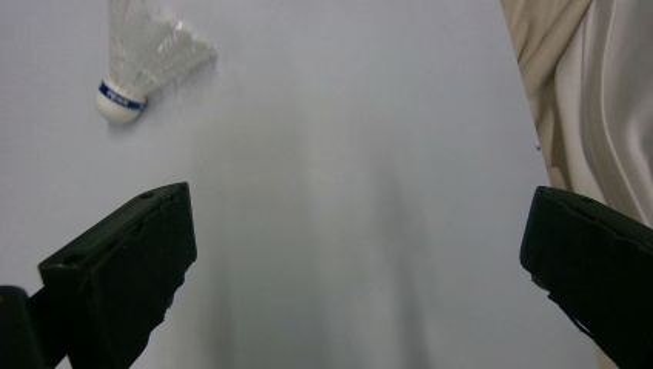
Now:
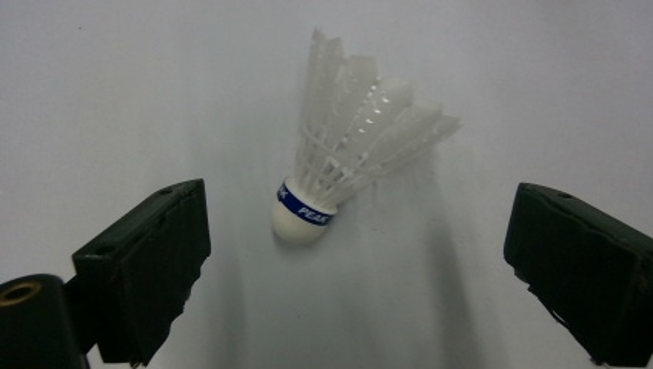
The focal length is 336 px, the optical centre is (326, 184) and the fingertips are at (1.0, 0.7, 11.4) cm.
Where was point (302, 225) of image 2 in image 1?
[120, 109]
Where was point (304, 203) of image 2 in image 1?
[120, 94]
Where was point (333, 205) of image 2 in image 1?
[142, 96]
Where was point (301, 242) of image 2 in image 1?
[119, 122]
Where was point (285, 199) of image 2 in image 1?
[105, 91]
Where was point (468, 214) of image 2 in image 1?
[233, 110]
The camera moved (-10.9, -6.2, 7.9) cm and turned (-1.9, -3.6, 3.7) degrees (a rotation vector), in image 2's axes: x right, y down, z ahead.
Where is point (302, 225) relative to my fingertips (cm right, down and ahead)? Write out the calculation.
In image 1: (120, 109)
Lens distortion: small
Without the rotation = (120, 109) rotated by (1.9, 3.6, -3.7) degrees = (142, 113)
Disparity in x = 142 - 302 = -160 px
Pixels from centre = 142 - 326 = -184 px
Depth = (focal length * move right - pixels from centre * move ahead) / disparity = (336 * (-10.9) - (-184) * 7.9) / (-160) = (-3662.4 - (-1453.6)) / (-160) = -2208.8 / (-160) = 13.8 cm
Right of the camera = (x - centre x) * depth / focal length = (302 - 326) * 13.8 / 336 = -1.0 cm
Down from the camera = (y - centre y) * depth / focal length = (225 - 184) * 13.8 / 336 = 1.7 cm
From the fingertips = (right, down, depth) - fingertips = (-1.0, 1.7, 13.8) - (1.0, 0.7, 11.4) = (-2.0, 1.0, 2.4) cm
If I closed now, would that point be between the fingertips? no
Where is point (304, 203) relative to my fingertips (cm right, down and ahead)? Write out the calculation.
In image 1: (120, 94)
Lens distortion: small
Without the rotation = (120, 94) rotated by (1.9, 3.6, -3.7) degrees = (141, 98)
Disparity in x = 141 - 304 = -163 px
Pixels from centre = 141 - 326 = -185 px
Depth = (focal length * move right - pixels from centre * move ahead) / disparity = (336 * (-10.9) - (-185) * 7.9) / (-163) = (-3662.4 - (-1461.5)) / (-163) = -2200.9 / (-163) = 13.5 cm
Right of the camera = (x - centre x) * depth / focal length = (304 - 326) * 13.5 / 336 = -0.9 cm
Down from the camera = (y - centre y) * depth / focal length = (203 - 184) * 13.5 / 336 = 0.8 cm
From the fingertips = (right, down, depth) - fingertips = (-0.9, 0.8, 13.5) - (1.0, 0.7, 11.4) = (-1.9, 0.1, 2.1) cm
If I closed now, would that point be between the fingertips? no
